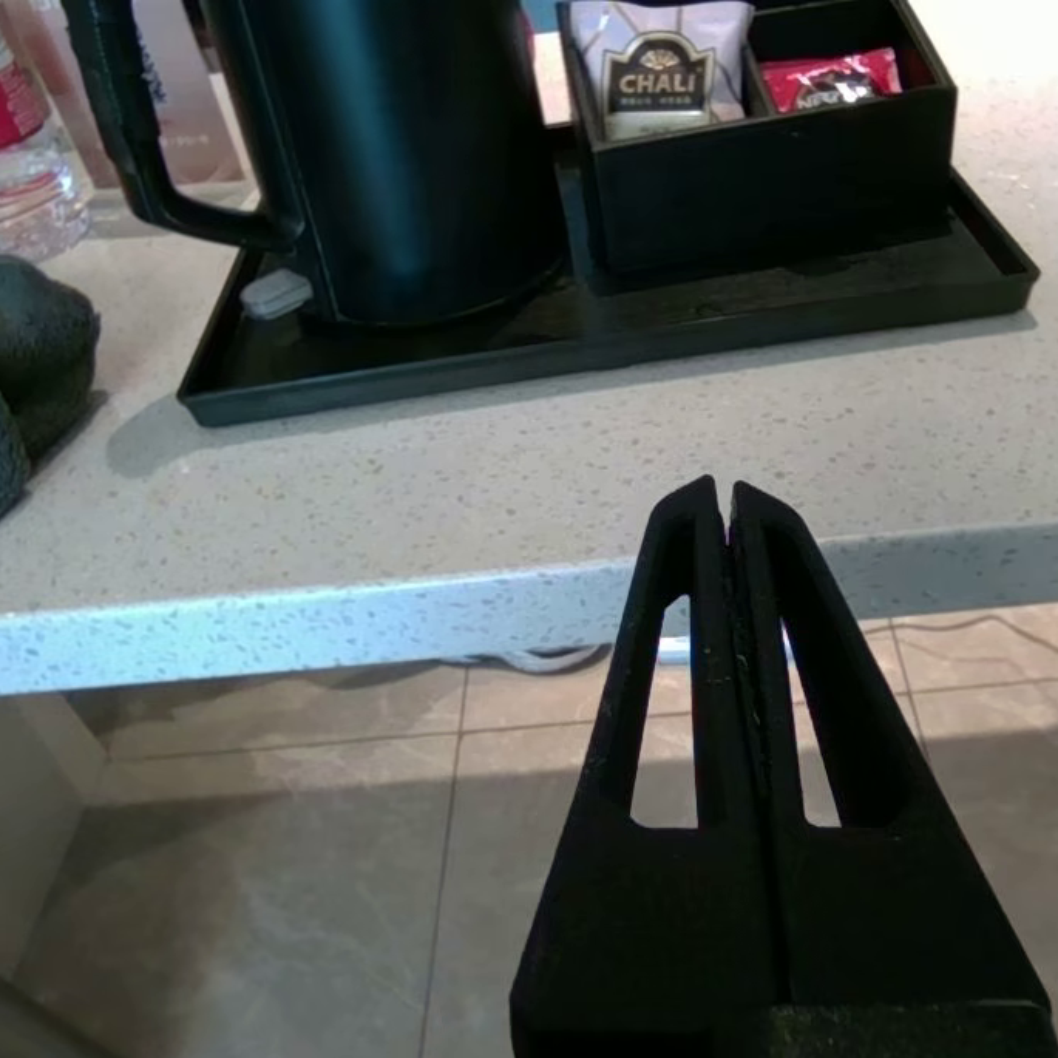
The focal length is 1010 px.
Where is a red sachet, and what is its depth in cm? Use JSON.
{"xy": [859, 74], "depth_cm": 49.8}
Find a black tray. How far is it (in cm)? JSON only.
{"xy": [941, 272], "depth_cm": 45.5}
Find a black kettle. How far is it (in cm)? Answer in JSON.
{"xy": [385, 98], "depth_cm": 40.4}
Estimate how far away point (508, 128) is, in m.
0.441
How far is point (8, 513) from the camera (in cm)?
40.4
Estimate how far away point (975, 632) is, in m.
1.435
